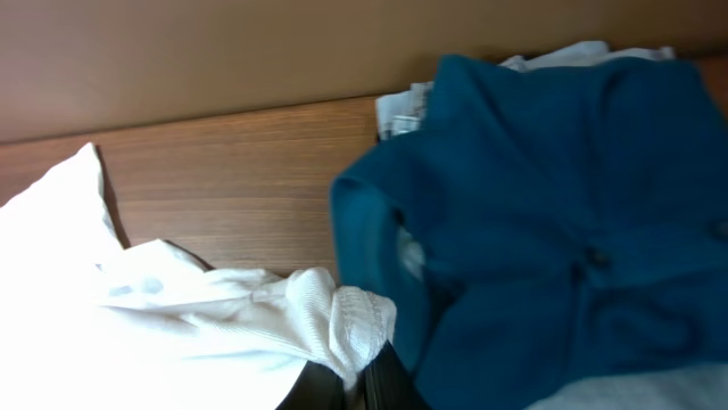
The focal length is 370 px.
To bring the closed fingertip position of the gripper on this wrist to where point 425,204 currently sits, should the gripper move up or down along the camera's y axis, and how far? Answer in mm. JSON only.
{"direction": "up", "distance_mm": 35}

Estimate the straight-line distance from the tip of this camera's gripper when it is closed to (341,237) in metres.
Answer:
0.136

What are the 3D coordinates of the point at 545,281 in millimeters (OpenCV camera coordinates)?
(100, 42, 199)

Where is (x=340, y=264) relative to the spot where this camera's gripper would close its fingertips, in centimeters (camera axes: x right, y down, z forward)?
(-1.2, 0.3, 13.2)

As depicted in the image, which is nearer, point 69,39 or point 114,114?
point 69,39

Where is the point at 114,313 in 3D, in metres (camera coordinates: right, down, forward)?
(-0.248, 0.111, 0.368)

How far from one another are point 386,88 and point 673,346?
11.55 inches

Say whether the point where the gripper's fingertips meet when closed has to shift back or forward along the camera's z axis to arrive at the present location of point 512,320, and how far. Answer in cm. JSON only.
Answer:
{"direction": "forward", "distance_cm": 10.2}

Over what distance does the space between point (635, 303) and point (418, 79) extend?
0.825ft

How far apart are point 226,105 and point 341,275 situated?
26.3cm

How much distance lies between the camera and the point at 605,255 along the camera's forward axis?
0.205 metres

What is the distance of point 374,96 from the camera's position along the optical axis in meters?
0.380

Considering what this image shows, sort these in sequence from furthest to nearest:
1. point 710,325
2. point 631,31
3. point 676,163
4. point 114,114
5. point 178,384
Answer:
point 114,114 > point 178,384 > point 631,31 > point 676,163 > point 710,325

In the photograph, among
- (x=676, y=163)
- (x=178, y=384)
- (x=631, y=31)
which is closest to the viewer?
(x=676, y=163)

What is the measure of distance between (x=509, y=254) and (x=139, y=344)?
0.350 metres

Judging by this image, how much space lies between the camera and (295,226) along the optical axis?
0.358 meters

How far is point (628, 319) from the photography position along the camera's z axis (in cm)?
19.1

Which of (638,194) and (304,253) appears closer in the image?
(638,194)

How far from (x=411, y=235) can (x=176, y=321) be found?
0.830 feet

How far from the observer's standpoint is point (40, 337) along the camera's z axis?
0.382 m

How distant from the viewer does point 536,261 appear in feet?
0.653

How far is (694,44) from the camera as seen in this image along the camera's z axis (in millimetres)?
306

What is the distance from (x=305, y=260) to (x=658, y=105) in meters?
0.282

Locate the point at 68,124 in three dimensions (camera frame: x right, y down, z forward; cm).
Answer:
(-35.0, -9.5, 43.8)

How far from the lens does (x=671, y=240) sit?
0.190 m

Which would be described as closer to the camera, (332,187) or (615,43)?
(332,187)

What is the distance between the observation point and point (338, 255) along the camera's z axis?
0.230 metres
